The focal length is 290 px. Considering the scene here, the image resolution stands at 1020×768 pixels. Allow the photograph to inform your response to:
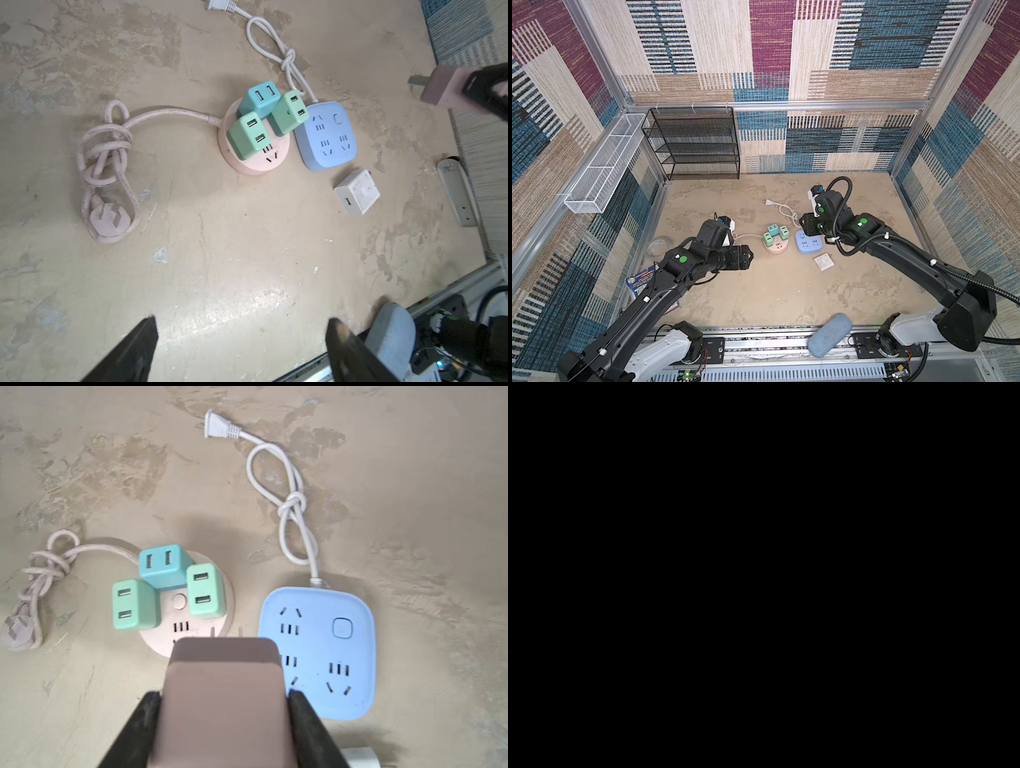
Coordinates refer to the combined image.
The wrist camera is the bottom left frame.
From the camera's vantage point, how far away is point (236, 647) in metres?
0.11

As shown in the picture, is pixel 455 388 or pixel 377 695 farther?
pixel 455 388

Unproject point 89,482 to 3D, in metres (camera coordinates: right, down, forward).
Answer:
(-0.226, -0.120, 0.364)

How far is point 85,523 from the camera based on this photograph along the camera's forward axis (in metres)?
0.35

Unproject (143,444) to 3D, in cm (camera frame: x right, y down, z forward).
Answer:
(-15.0, -16.7, 36.3)

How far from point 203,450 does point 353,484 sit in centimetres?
18.1

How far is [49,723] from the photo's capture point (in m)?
0.31

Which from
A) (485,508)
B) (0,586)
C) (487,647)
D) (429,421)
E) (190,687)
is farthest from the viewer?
(0,586)

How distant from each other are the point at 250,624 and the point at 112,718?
172 millimetres

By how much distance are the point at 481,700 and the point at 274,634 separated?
0.17 meters

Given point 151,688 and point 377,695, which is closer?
point 377,695

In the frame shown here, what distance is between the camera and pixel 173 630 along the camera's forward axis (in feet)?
0.93

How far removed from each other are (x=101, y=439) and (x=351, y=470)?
0.33 meters

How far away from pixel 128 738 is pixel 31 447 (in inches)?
19.44

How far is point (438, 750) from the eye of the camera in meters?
0.27

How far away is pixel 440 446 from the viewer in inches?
12.32

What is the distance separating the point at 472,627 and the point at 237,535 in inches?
8.96

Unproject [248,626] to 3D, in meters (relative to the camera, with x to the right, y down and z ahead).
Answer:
(-0.008, 0.046, 0.304)

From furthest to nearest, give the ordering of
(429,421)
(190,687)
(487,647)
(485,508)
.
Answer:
(429,421) → (485,508) → (487,647) → (190,687)

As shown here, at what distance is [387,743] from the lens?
0.896ft

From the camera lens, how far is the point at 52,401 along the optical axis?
40.2cm

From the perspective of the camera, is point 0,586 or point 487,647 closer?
point 487,647

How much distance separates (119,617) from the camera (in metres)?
0.24
